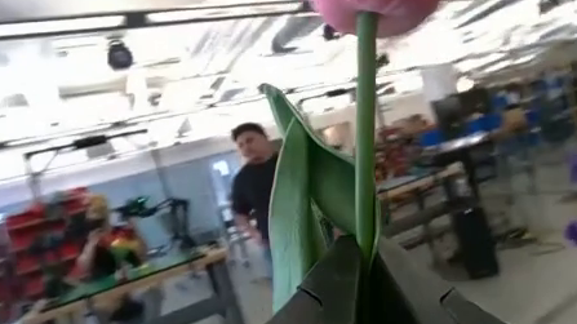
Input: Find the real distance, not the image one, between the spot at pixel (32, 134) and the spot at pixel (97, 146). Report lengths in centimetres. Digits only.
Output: 57
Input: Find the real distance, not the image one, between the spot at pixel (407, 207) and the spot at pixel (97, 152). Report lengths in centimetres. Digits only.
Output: 328
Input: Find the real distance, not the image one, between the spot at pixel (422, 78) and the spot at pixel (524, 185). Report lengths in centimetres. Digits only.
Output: 178
